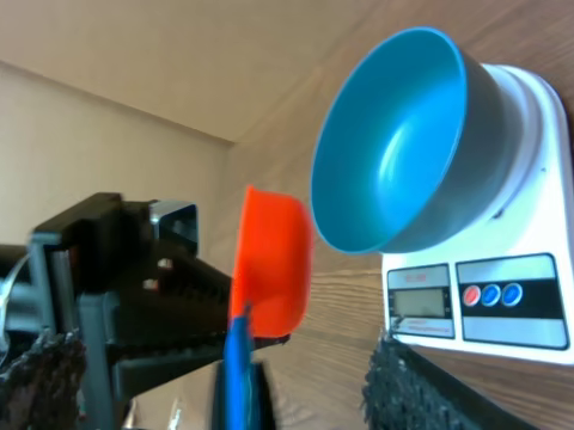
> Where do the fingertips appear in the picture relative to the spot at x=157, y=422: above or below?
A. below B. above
B. above
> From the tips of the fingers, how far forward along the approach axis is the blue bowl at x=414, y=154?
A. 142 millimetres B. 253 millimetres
B. 253 millimetres
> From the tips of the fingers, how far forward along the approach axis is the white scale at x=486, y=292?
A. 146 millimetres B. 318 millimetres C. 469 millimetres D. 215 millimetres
A. 146 millimetres
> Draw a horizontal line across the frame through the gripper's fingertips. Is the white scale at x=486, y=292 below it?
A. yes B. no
B. no
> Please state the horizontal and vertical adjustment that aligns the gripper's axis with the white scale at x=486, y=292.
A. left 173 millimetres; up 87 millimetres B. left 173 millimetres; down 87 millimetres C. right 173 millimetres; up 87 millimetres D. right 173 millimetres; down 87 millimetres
D. right 173 millimetres; down 87 millimetres
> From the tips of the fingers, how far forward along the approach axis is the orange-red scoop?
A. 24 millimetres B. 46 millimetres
B. 46 millimetres
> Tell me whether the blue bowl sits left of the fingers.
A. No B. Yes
A. No
